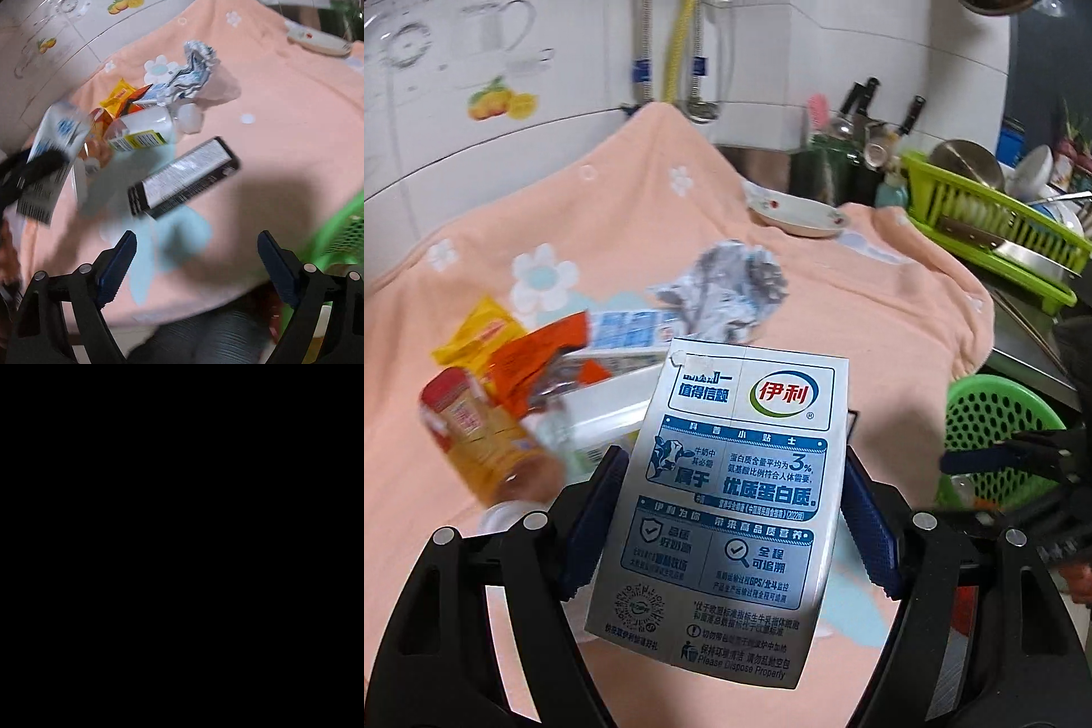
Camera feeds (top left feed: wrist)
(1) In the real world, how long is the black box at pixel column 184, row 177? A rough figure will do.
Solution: Approx. 13 centimetres.
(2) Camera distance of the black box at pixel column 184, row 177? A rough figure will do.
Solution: Approx. 18 centimetres.
